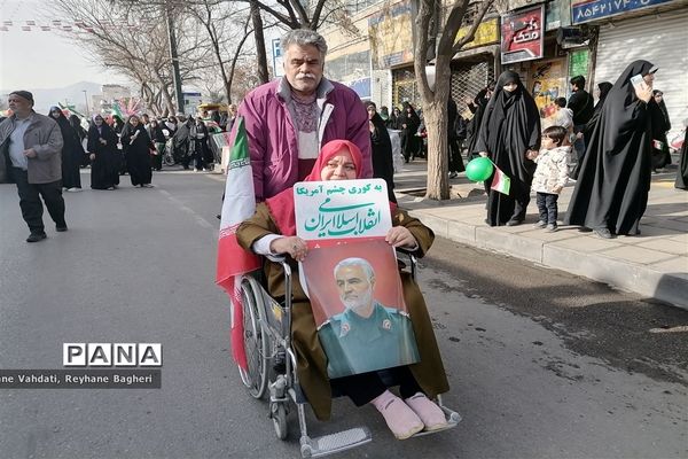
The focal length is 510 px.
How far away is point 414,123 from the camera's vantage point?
1389 centimetres

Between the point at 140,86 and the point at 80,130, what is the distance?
79.9 feet

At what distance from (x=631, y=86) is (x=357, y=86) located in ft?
64.5

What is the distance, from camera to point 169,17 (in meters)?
14.5

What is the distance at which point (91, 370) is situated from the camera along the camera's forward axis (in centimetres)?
317

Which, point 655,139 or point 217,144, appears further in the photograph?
point 217,144

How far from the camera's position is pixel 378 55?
20.8m

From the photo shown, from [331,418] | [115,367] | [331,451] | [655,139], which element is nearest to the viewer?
[331,451]

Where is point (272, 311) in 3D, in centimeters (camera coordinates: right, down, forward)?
(-35, 40, 247)

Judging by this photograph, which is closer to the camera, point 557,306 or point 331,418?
point 331,418

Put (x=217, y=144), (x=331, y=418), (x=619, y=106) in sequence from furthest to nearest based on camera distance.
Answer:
(x=217, y=144) → (x=619, y=106) → (x=331, y=418)

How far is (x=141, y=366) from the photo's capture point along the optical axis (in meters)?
3.18

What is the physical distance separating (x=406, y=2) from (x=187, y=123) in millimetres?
8741

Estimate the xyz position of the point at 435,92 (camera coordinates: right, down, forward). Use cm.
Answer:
(139, -209, 779)

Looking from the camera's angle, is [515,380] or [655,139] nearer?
[515,380]

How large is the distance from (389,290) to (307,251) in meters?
0.42

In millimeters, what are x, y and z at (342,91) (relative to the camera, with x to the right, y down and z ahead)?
(-10, -821, 3031)

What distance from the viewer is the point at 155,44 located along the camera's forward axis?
27.3 m

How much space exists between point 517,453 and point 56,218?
6.88 meters

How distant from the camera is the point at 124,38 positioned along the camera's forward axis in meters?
26.7

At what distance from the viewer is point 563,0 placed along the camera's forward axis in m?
12.1

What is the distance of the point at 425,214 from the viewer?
7234 millimetres

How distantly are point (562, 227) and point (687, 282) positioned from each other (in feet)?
6.69
